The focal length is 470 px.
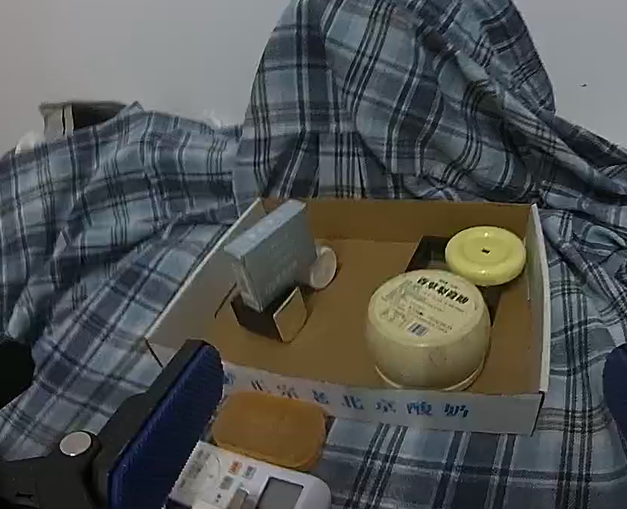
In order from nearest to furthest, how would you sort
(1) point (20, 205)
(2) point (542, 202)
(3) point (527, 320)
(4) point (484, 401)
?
1. (4) point (484, 401)
2. (3) point (527, 320)
3. (2) point (542, 202)
4. (1) point (20, 205)

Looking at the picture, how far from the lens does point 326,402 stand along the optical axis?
0.832 feet

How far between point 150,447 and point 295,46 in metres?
0.33

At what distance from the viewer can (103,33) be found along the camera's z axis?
57.2cm

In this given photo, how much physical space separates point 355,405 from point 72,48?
26.20 inches

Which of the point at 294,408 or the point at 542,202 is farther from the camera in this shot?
the point at 542,202

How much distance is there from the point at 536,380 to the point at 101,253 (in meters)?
0.39

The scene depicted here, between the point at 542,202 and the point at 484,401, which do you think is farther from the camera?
the point at 542,202

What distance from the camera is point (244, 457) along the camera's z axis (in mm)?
236

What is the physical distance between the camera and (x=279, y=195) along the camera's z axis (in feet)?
1.37

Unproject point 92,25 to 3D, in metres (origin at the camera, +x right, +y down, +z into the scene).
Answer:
(-0.340, -0.315, 0.571)

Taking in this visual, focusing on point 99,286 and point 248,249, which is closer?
point 248,249

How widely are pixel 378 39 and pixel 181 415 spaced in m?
0.31

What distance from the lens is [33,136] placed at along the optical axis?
1.709 feet

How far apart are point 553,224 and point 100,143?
472mm

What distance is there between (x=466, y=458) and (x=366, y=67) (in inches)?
10.74

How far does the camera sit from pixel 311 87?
358 millimetres

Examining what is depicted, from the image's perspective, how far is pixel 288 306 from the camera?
318mm

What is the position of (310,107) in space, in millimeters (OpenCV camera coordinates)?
(-4, -118, 366)

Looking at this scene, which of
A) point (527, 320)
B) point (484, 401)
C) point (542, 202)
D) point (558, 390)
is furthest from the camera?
point (542, 202)

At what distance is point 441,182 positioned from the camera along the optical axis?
363 mm

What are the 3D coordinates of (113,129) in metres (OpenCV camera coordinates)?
(-0.237, -0.136, 0.495)

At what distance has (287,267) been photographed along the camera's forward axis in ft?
1.04
